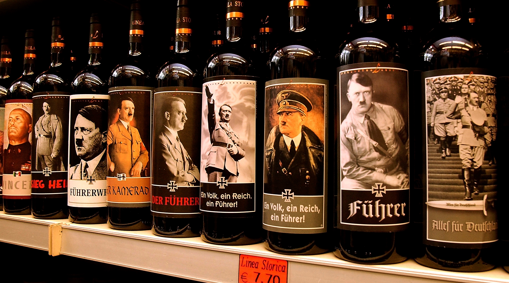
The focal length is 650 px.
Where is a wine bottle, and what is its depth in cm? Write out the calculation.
Pixel: (88, 136)
Edges: (85, 223), (93, 14)
Size in pixels = √((93 − 85)² + (223 − 14)²) = 209 px
Physical size ≈ 30.5 cm
Depth = focal length × physical size / size in pixels = 650 × 30.5 / 209 = 94.9 cm
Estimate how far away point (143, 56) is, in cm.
93.6
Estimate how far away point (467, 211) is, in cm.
65.7
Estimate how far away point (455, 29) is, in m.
0.68
